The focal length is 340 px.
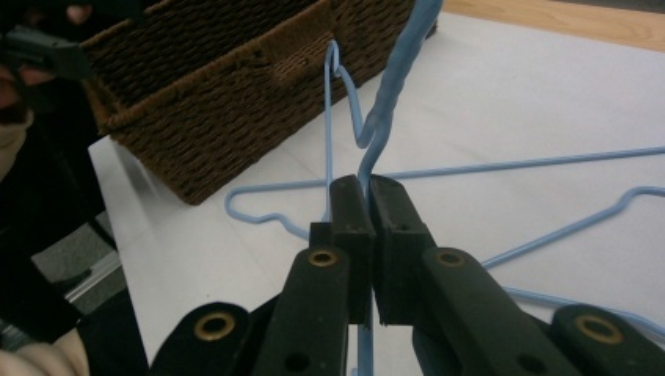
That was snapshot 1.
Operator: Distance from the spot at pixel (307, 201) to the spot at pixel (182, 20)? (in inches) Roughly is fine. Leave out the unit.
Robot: 14
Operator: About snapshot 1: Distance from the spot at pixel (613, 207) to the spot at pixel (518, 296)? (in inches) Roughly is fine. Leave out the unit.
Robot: 4
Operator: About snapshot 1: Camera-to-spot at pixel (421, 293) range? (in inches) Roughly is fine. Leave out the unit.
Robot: 3
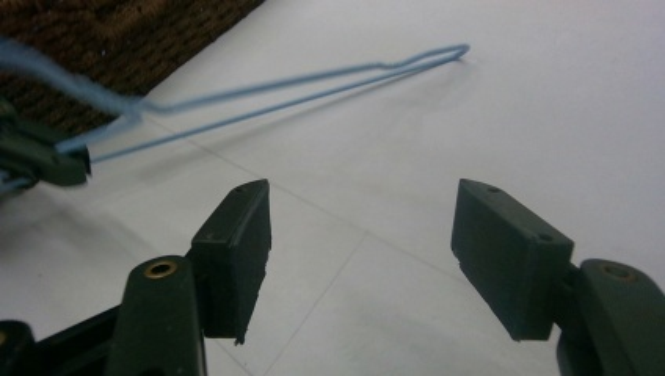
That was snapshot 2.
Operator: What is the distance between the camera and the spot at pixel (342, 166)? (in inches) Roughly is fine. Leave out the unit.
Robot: 9
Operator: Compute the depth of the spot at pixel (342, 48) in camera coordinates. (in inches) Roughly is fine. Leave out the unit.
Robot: 12
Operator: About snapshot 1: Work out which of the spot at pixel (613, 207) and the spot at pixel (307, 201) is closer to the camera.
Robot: spot at pixel (613, 207)
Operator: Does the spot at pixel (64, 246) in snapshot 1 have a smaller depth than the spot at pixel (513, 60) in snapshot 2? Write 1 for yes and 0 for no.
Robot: 0
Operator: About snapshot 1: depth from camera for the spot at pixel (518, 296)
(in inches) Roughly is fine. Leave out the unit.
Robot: 8
